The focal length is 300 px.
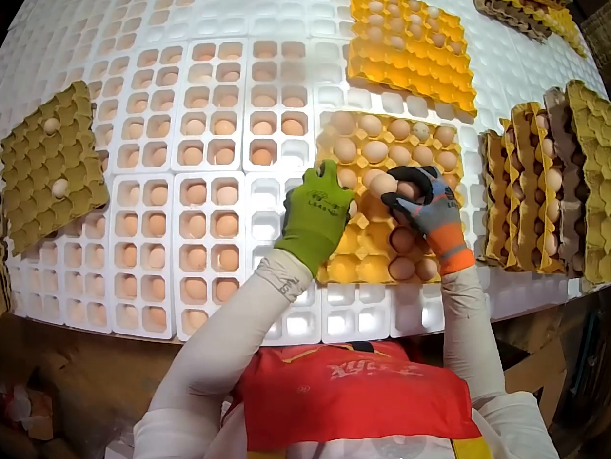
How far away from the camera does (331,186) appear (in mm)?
391

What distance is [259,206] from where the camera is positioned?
500mm

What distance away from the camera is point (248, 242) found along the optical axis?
19.21 inches

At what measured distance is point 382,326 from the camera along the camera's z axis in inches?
20.18

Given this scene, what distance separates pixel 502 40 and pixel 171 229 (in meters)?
1.022

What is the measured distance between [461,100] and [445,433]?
0.596 metres

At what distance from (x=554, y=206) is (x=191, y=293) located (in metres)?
0.651

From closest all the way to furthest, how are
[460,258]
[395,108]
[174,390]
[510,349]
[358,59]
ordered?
[174,390], [460,258], [358,59], [395,108], [510,349]

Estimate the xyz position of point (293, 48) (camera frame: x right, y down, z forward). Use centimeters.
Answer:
(-1.7, -36.9, 53.1)

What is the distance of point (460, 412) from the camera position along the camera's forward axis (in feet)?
0.690

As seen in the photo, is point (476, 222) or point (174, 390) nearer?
point (174, 390)

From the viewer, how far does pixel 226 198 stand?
0.547 metres

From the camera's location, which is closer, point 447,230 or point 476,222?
point 447,230

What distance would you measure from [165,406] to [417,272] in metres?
0.422

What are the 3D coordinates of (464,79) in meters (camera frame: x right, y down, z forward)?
(0.364, -0.330, 0.540)

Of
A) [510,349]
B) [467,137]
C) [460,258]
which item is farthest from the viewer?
[510,349]

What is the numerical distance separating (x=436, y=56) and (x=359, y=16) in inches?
7.46

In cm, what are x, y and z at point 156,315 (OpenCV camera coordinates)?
(-26.6, 15.7, 47.5)

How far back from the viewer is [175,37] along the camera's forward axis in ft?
1.655

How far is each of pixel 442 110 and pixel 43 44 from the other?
3.497ft

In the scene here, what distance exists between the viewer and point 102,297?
455 millimetres

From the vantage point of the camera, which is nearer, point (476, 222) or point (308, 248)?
point (308, 248)

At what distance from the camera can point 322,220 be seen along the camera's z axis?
0.369 m
